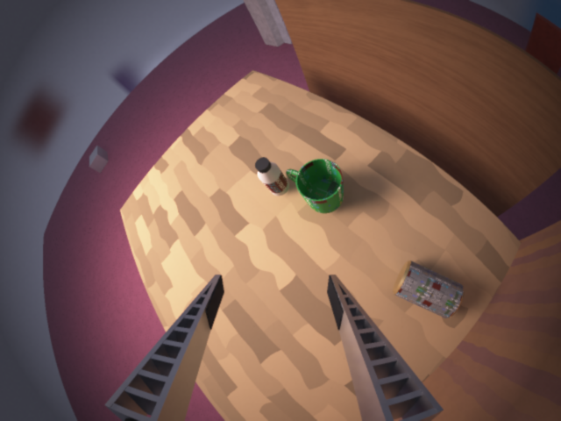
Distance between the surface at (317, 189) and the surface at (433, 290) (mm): 310
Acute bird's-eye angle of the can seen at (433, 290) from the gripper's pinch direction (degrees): 31
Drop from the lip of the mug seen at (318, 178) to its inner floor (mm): 74
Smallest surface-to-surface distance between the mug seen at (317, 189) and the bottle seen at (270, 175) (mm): 8
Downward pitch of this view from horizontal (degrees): 62
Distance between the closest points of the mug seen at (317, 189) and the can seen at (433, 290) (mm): 173
